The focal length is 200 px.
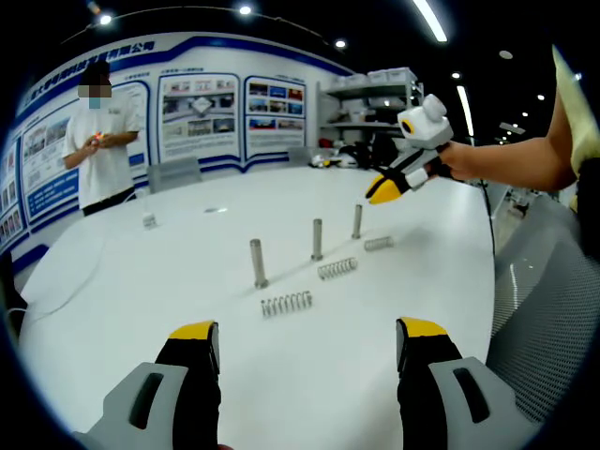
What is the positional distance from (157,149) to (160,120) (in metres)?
0.31

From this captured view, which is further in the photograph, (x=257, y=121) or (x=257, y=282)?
(x=257, y=121)

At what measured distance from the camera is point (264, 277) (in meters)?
0.23

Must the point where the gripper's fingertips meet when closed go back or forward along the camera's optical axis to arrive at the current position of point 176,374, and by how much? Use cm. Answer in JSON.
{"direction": "back", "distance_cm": 6.6}

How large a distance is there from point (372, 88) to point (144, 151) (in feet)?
9.01

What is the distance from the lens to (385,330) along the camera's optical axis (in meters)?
0.16

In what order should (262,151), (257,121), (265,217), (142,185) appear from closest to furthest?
(265,217), (142,185), (257,121), (262,151)

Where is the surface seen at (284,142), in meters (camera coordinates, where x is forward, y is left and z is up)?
(2.491, 0.260, 1.175)

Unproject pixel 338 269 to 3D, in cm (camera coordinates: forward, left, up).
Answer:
(25.8, -4.7, -5.3)

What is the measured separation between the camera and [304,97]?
241.3 cm

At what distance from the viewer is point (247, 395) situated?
10.5 centimetres

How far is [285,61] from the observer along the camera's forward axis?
78.72 inches

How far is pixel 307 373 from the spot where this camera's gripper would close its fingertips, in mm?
55

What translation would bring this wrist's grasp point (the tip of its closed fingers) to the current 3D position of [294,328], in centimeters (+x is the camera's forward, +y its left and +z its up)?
(5.5, 1.2, -3.4)

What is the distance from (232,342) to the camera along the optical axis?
5.96 inches

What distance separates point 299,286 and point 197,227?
0.29 m

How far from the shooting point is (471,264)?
24.2 cm

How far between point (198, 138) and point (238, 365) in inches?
89.00

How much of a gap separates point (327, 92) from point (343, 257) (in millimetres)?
3044

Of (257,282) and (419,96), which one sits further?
(419,96)

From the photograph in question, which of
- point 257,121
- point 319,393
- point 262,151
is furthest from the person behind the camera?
point 262,151

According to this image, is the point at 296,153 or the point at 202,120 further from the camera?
the point at 296,153

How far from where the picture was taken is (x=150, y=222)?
363 mm

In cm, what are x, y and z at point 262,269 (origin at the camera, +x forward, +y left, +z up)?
(21.8, 4.7, -4.5)

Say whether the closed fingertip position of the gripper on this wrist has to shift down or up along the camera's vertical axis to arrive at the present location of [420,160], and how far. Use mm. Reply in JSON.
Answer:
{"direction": "up", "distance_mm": 162}

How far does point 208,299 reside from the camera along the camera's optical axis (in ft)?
0.66

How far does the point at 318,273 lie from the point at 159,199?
0.77 m
